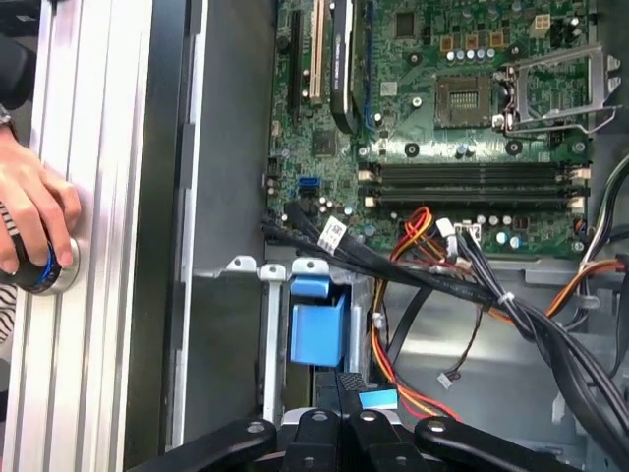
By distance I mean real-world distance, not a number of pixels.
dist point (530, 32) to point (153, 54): 10.6 in
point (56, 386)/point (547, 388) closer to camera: point (547, 388)
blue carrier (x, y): (316, 329)
